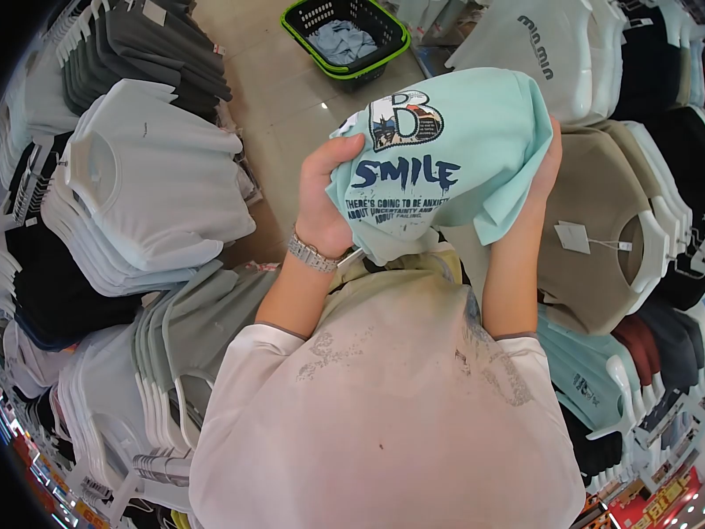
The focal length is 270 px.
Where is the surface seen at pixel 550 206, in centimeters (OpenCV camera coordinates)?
(49.3, -15.0, 53.8)

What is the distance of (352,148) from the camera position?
0.178 m

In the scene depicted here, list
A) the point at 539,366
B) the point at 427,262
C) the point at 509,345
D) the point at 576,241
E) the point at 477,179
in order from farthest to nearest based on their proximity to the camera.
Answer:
the point at 576,241 > the point at 427,262 > the point at 509,345 > the point at 539,366 > the point at 477,179

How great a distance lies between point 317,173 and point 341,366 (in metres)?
0.172

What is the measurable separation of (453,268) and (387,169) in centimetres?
38.6

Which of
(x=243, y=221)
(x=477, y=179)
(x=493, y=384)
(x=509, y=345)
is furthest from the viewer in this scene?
(x=243, y=221)

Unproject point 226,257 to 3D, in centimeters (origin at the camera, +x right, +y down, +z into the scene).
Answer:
(-99.7, -5.4, 198.3)

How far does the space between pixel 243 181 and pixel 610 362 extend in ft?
5.040

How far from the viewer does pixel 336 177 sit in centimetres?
20.2

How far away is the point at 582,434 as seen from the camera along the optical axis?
0.594 m

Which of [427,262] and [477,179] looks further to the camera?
[427,262]

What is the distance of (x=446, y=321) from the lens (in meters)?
0.317

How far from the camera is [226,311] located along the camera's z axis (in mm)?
605

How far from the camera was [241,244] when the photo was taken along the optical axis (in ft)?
6.456

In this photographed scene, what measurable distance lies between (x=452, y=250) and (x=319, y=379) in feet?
1.358

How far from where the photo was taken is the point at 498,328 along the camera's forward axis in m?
0.326

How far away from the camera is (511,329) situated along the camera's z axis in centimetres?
31.4

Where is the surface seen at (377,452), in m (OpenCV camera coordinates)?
(0.015, 0.138, 0.163)

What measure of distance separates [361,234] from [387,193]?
41mm

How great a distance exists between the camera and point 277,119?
129.3 cm

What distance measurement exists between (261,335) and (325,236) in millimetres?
174

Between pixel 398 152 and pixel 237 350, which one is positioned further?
pixel 237 350
